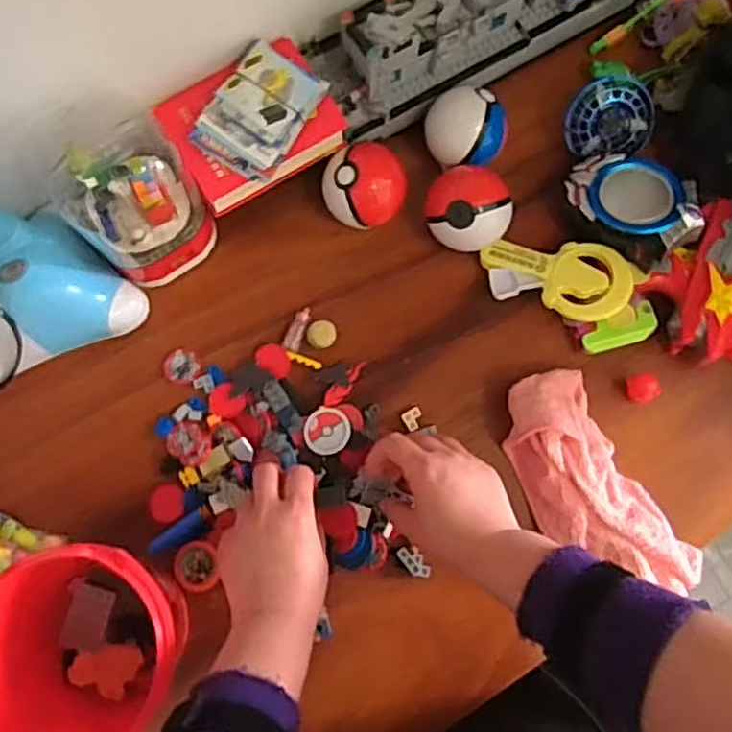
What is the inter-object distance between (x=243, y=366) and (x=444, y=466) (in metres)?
0.207

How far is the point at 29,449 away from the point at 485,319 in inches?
16.41

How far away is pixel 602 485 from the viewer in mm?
589

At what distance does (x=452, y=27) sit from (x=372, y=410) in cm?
34.1

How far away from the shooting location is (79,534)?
2.028ft

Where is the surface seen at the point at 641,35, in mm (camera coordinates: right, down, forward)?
(278, -333, 697)

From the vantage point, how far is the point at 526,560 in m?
0.476

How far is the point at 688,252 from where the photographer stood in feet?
2.091

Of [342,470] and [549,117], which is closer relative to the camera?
[342,470]

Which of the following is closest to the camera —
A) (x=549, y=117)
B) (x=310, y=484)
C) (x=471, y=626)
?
(x=310, y=484)

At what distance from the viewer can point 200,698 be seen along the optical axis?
0.410 m

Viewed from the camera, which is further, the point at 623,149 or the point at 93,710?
the point at 623,149

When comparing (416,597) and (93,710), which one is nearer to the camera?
(93,710)

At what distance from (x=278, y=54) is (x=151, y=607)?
43.6 centimetres

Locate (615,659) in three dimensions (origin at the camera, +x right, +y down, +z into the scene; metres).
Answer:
(0.139, 0.163, 0.407)

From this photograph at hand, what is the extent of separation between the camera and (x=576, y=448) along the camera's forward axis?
0.579 m

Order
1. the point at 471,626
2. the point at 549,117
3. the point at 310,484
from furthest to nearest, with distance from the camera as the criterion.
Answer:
1. the point at 549,117
2. the point at 471,626
3. the point at 310,484

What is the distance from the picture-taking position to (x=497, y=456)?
631mm

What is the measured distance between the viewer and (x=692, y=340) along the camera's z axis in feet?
2.018

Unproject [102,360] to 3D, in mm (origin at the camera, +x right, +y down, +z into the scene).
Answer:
(-236, -7, 644)

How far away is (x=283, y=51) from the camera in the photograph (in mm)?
587

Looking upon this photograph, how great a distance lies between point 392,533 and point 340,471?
6.8 centimetres

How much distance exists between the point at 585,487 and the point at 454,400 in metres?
0.134
